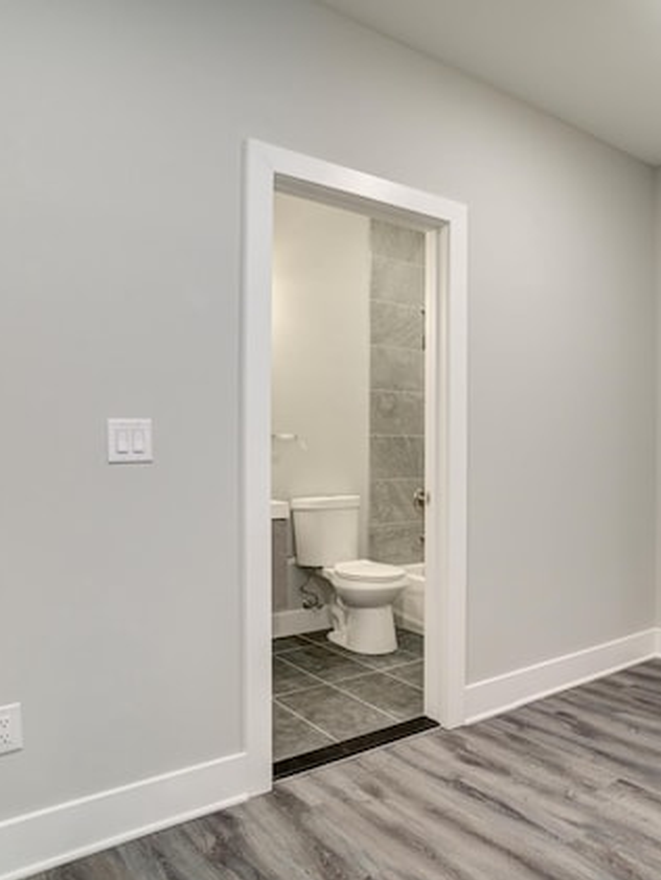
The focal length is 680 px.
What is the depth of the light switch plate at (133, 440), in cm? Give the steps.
Edge pixels: (106, 440), (152, 440)
Real size ≈ 13.2 cm
Size in the image = 152 - 106 = 46 px
Depth = focal length * real size / size in the image = 680 * 13.2 / 46 = 195.1 cm
